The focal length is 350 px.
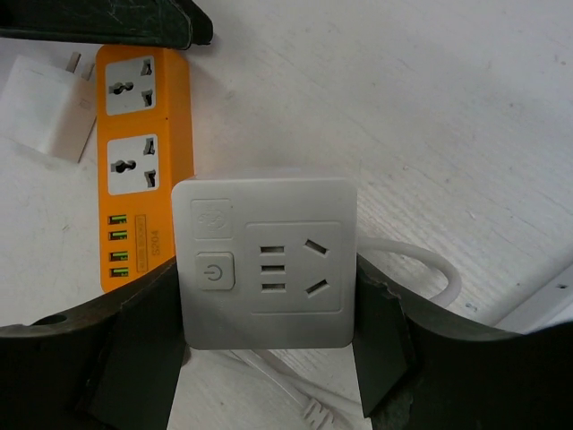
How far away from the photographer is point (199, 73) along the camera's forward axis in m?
0.239

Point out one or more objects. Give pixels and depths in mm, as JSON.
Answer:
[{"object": "white cube socket", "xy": [266, 260], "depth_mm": 112}]

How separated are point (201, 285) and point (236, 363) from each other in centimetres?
12.6

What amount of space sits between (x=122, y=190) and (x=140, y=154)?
0.024 metres

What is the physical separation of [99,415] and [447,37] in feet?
0.799

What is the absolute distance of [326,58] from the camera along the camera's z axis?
22.2 centimetres

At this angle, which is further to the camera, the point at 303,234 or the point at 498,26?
the point at 498,26

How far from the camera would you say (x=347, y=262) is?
4.44 inches

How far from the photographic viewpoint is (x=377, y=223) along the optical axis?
20.8 cm

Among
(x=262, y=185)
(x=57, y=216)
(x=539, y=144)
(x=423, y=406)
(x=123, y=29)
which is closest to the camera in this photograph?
(x=423, y=406)

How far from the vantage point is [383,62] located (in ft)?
0.703

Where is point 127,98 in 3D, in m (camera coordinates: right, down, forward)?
(-0.098, -0.076, 0.215)

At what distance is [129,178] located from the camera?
20.9cm

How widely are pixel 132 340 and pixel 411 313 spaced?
2.69 inches

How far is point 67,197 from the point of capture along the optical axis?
253 millimetres

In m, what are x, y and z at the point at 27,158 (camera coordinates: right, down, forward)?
(-0.197, -0.047, 0.263)

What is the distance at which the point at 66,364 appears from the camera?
6.0 centimetres

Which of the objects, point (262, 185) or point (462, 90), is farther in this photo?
point (462, 90)
